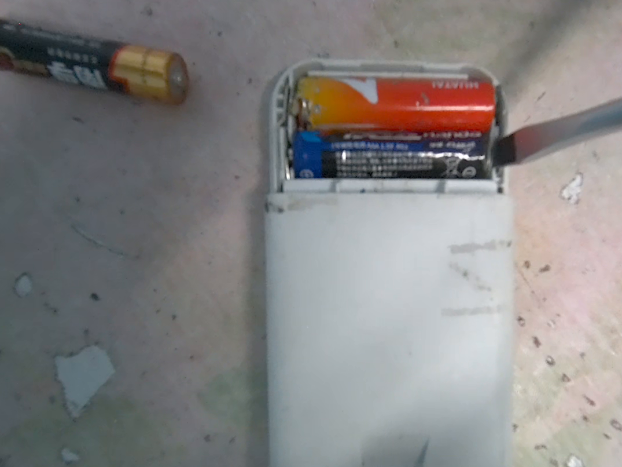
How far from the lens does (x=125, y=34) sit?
11.1cm

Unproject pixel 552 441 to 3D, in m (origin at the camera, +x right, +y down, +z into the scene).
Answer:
(0.061, 0.049, 0.083)

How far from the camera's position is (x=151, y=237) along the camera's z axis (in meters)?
0.105

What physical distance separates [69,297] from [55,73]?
0.048m

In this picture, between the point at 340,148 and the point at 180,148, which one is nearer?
the point at 340,148

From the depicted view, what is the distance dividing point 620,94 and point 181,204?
0.365 feet

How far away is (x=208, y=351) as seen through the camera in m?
0.101

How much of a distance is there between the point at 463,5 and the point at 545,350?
0.082 meters

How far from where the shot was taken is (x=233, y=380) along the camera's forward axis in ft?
0.325

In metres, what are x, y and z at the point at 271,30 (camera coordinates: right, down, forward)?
(-0.008, -0.045, 0.104)

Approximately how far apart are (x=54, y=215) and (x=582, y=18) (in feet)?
0.448

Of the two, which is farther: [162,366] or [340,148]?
[162,366]

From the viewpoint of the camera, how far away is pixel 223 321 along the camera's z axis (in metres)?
0.101

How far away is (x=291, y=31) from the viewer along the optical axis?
10.3 centimetres

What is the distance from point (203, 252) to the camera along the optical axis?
0.103 m

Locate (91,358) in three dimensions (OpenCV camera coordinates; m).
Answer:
(-0.052, 0.029, 0.106)

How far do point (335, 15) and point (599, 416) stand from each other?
0.374 ft

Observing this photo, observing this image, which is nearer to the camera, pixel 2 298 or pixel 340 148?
pixel 340 148

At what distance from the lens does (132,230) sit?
10.6cm

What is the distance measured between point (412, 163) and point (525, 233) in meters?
0.036

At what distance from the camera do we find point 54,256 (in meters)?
0.109
